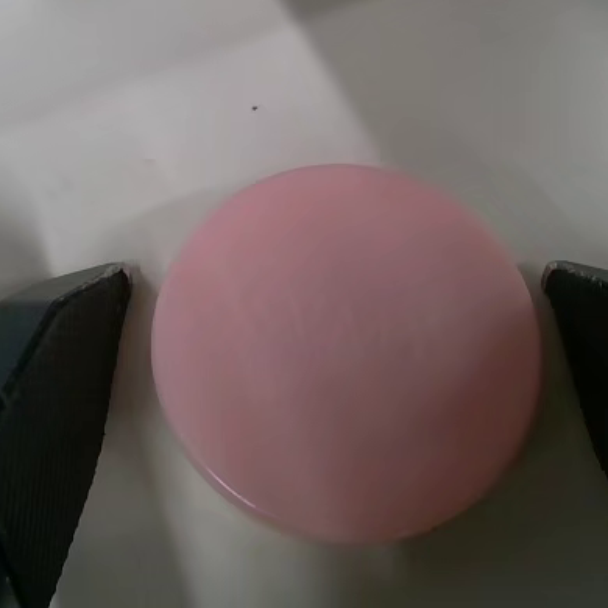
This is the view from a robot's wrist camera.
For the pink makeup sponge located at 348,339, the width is 5.1 cm.
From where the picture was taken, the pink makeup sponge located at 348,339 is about 8.2 cm away.
